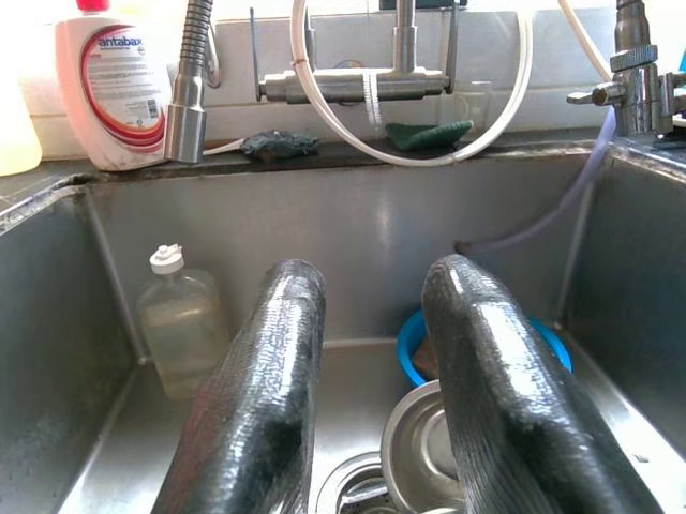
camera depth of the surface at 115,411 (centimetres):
42
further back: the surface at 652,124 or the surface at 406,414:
surface at 406,414
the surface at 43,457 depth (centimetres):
32
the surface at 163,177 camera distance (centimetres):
40
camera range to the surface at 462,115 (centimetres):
42
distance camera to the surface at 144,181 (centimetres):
40
